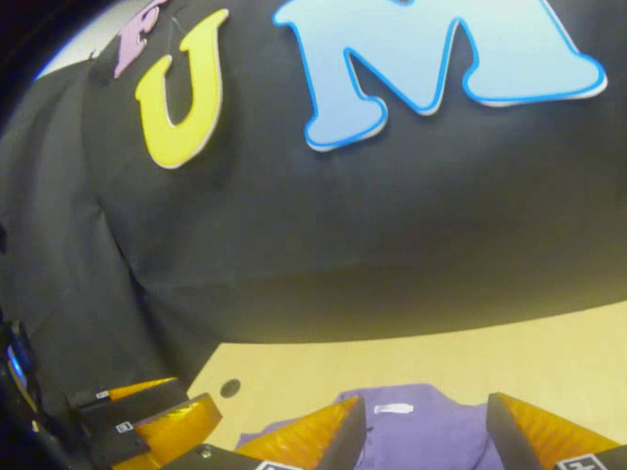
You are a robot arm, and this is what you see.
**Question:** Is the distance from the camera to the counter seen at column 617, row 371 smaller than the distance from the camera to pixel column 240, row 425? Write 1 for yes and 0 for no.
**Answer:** 1

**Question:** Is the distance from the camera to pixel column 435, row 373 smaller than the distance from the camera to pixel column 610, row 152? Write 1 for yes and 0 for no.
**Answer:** 0

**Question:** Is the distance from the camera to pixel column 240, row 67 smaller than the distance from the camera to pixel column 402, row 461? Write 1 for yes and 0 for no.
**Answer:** 0

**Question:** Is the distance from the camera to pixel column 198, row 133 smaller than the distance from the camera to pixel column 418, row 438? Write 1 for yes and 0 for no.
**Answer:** 0

